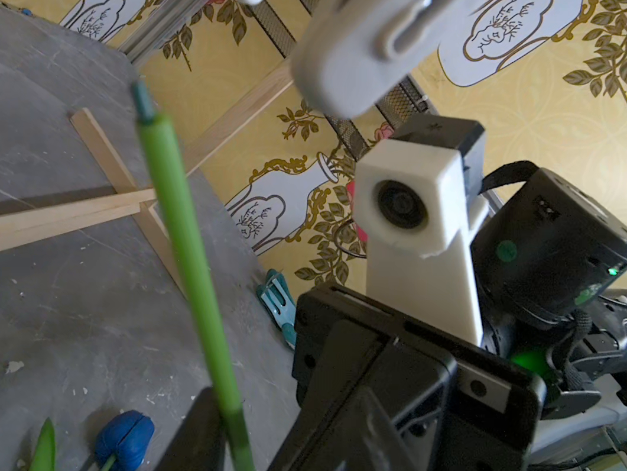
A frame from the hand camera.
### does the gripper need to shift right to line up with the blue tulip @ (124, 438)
no

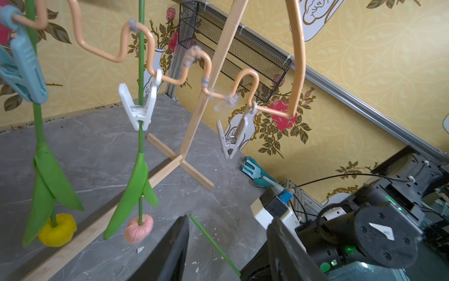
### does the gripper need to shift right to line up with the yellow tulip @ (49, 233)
no

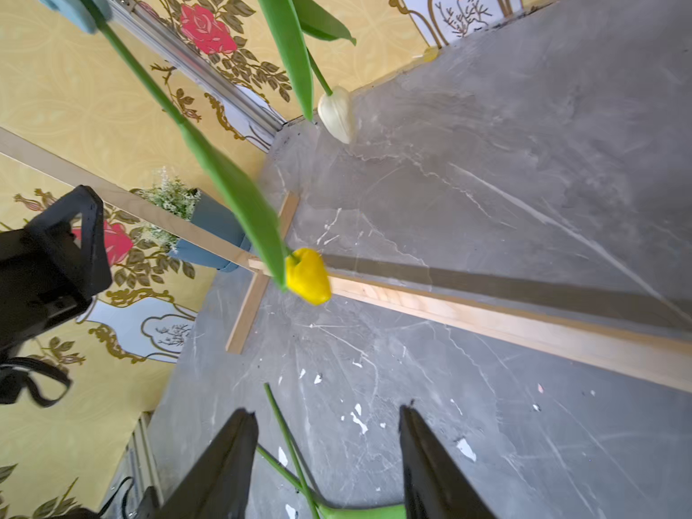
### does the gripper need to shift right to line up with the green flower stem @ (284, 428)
no

